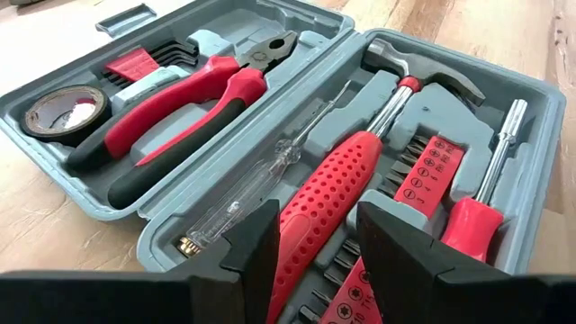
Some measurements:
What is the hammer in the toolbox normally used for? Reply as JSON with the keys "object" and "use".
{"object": "hammer", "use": "driving in and pulling out nails"}
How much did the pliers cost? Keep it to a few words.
Can't tell from the photo.
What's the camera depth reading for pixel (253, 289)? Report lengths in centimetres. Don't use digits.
seven centimetres
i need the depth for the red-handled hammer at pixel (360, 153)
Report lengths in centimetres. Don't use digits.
fourteen centimetres
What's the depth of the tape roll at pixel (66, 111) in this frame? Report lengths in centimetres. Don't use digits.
sixteen centimetres
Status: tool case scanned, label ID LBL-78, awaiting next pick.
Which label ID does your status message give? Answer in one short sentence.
The label ID is LBL-78.
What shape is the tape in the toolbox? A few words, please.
A round ring.
